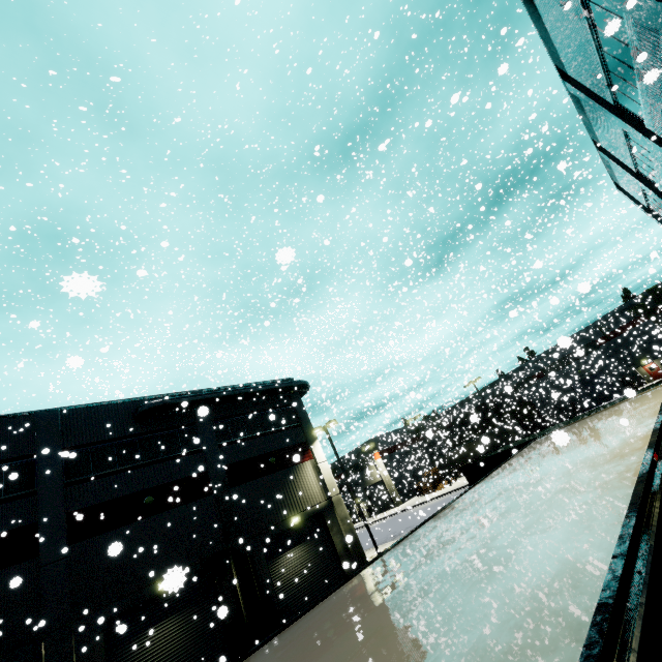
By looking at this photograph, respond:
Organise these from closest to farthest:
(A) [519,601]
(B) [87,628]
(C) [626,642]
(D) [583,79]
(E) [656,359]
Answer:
(C) [626,642] → (A) [519,601] → (D) [583,79] → (B) [87,628] → (E) [656,359]

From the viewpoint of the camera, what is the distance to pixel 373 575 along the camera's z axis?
121 inches

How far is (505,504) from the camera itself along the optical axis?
129 inches

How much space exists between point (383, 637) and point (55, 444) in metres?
21.8

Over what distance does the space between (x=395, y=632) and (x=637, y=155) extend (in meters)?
22.8

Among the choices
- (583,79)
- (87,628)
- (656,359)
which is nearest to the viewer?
(583,79)

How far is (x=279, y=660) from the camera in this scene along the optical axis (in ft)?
7.17

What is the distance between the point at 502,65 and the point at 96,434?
23.1 meters

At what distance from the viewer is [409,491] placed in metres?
54.5

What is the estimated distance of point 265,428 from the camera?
25.1m

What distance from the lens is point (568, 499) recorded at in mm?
2504

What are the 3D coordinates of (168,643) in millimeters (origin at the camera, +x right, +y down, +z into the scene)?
(-7702, 14793, 15648)

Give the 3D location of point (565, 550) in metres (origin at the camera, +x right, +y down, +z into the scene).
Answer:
(1.23, 1.15, 1.74)

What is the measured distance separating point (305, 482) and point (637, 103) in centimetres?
2589

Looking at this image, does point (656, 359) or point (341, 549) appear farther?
point (656, 359)

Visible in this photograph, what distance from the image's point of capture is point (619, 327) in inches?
1962

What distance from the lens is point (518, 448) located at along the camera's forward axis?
13219mm

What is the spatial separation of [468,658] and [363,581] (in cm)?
206

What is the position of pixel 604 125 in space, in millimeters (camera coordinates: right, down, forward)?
(12902, -9683, 15609)

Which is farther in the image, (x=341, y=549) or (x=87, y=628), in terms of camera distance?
(x=341, y=549)

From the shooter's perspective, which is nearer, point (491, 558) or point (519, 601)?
point (519, 601)

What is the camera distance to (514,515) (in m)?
2.76

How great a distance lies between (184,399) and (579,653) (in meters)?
23.0
